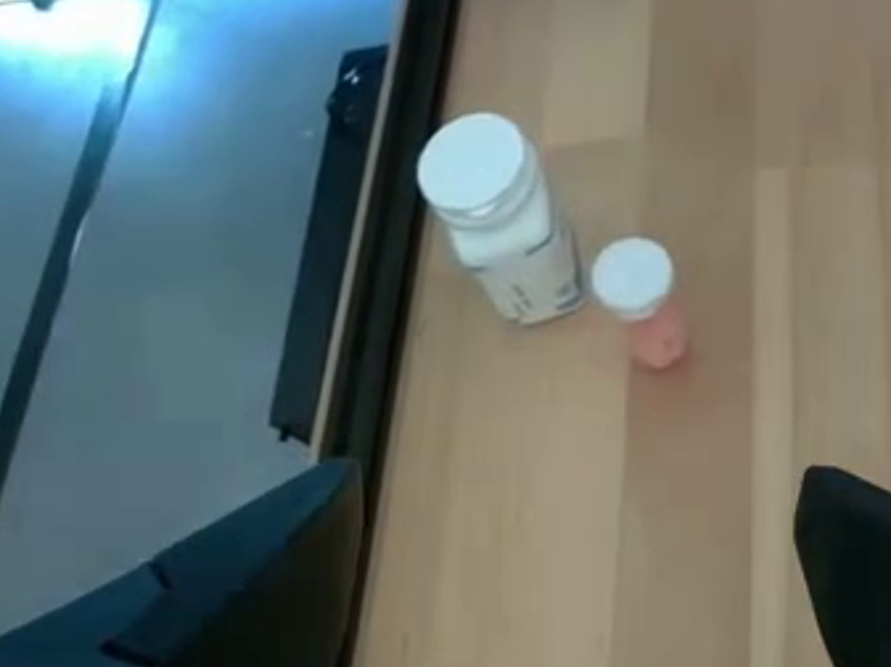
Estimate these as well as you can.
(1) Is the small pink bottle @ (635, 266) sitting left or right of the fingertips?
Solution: right
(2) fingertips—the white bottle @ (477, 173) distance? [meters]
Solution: approx. 0.20 meters
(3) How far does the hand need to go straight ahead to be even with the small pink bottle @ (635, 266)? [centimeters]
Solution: approx. 18 centimeters
